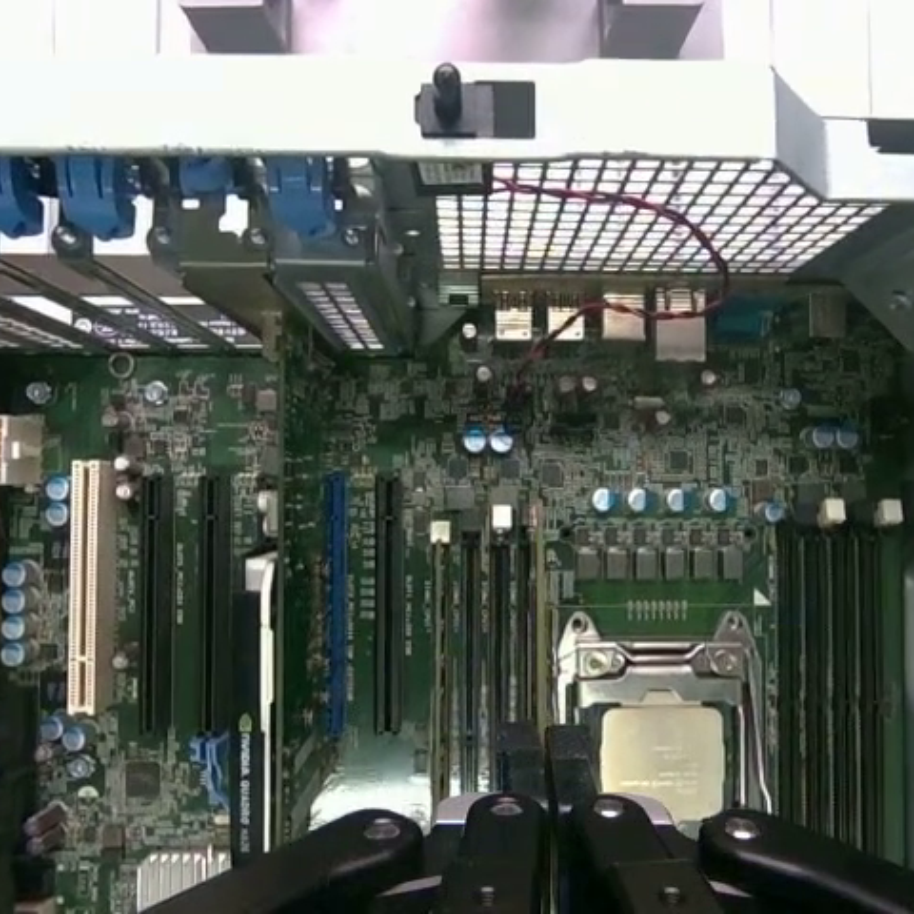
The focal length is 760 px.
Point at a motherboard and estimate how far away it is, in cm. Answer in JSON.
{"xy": [299, 570], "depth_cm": 21.4}
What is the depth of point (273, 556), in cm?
21.0
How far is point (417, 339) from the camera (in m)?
0.273
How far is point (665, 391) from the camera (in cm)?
27.5
